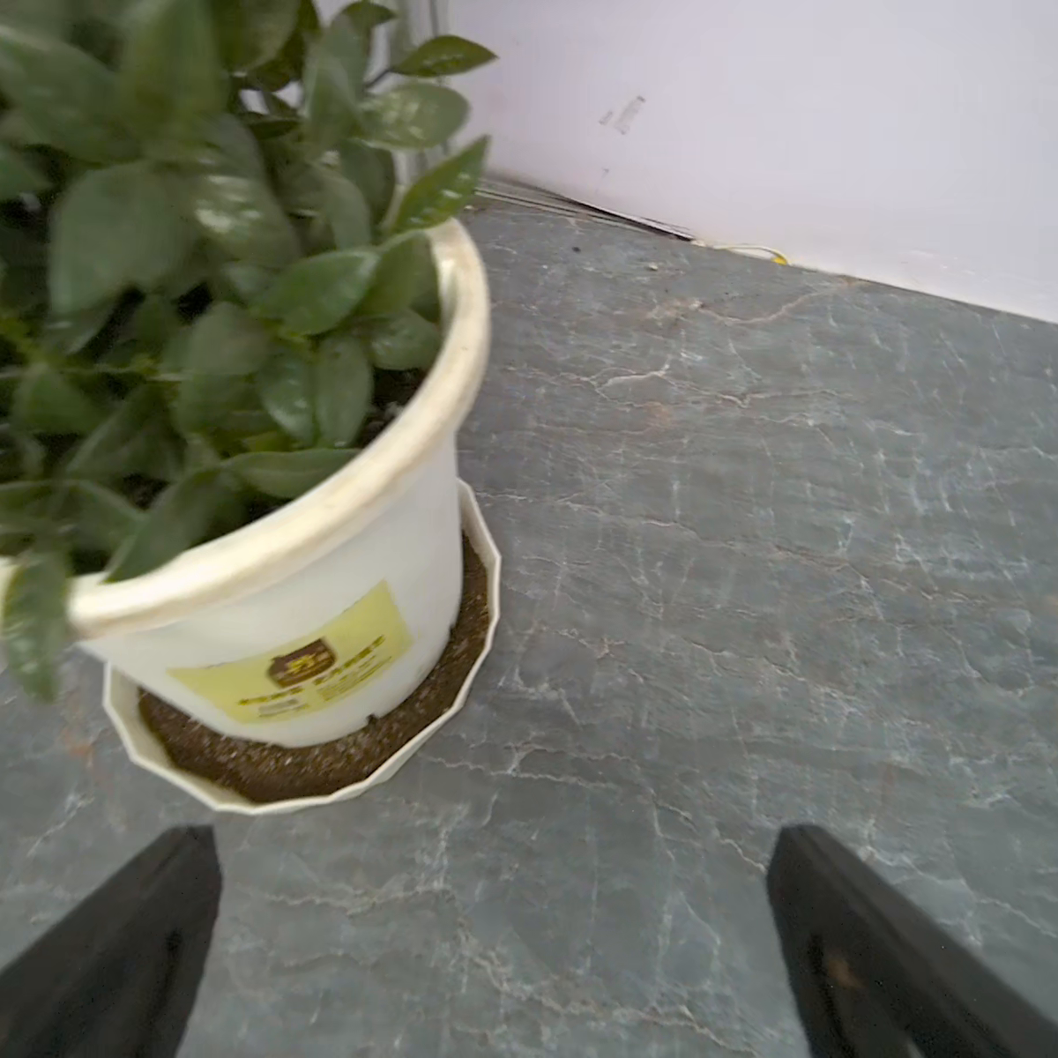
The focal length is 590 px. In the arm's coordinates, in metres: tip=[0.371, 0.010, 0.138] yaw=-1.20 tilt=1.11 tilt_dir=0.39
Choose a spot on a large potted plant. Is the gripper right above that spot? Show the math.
Large potted plant: at (71, 266)
Going straight down, the gripper lands at: (490, 930)
Error right in the picture ≈ -0.058 m
Error up in the picture ≈ 0.063 m
Picture right, in the arm's axes = (cos(yaw), sin(yaw)) = (cos(-1.20), sin(-1.20)) = (0.362, -0.932)
Picture up, in the arm's axes = (-sin(yaw), cos(yaw)) = (0.932, 0.362)
Move = error right × picture right + error up × picture up = -0.058 × (0.362, -0.932) + 0.063 × (0.932, 0.362) = (0.038, 0.077) m
New position = tip + move = (0.371, 0.010) + (0.038, 0.077) = (0.409, 0.087) m
Distance to move = √(0.038² + 0.077²) = 0.086 m
Lined up (within 0.02 m)? 0.086 ≥ 0.02, so no
